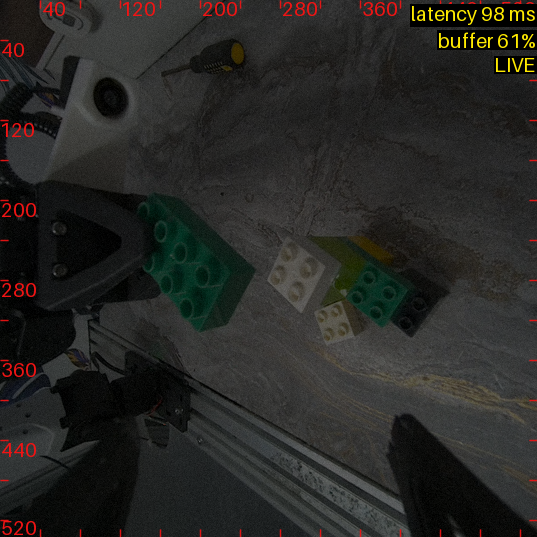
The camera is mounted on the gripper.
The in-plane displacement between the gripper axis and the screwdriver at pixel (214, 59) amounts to 6.7 cm to the left and 12.9 cm up.
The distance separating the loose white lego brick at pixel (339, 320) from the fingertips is 18.3 cm.
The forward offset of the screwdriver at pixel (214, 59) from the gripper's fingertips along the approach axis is 34.3 cm.
